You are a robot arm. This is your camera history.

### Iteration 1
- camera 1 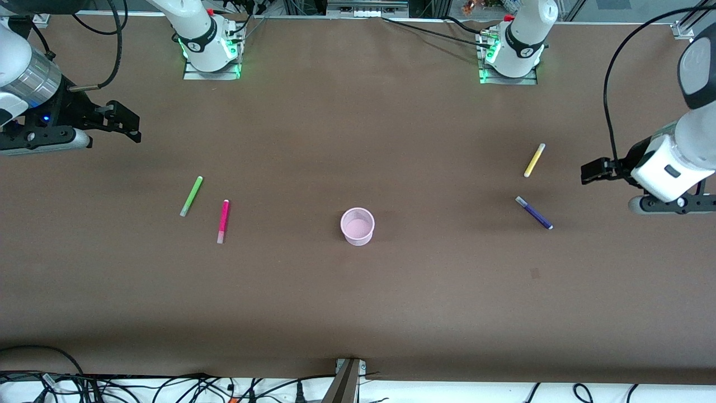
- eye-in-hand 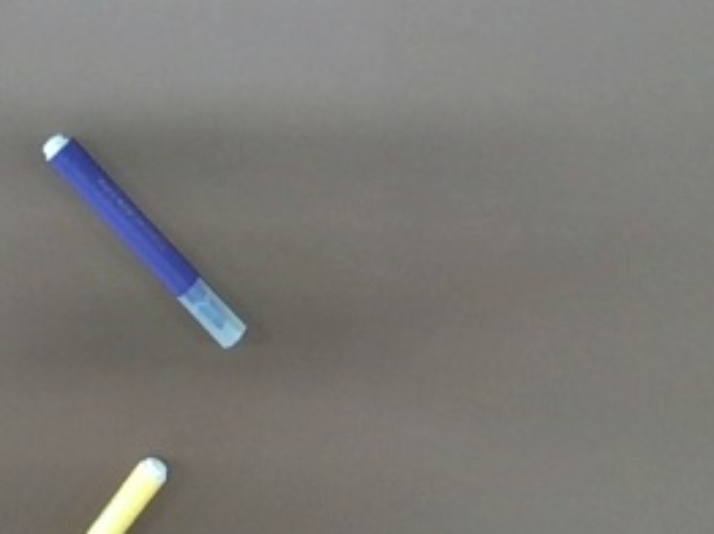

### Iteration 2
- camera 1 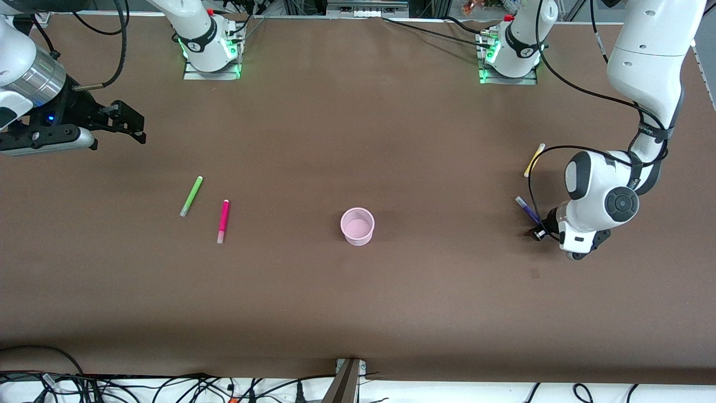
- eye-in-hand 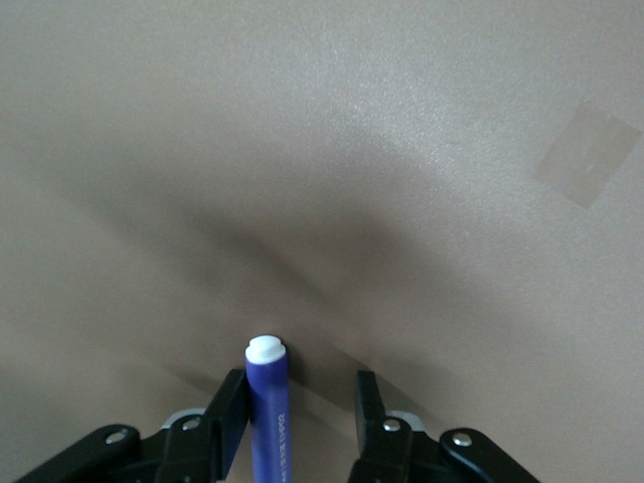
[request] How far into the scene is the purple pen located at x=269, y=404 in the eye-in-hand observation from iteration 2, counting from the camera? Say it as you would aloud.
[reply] fourteen centimetres
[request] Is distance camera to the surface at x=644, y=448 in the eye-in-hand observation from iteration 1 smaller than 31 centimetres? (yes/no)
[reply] no
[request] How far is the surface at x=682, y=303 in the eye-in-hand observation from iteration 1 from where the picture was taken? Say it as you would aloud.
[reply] fifty-five centimetres
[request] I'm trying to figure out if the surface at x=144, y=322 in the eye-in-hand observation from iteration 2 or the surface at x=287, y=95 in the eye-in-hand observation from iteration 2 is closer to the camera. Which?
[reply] the surface at x=287, y=95 in the eye-in-hand observation from iteration 2
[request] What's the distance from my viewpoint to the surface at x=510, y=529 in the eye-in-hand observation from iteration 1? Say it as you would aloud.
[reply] fifty-eight centimetres
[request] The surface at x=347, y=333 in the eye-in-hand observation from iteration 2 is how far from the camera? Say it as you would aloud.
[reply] fifteen centimetres
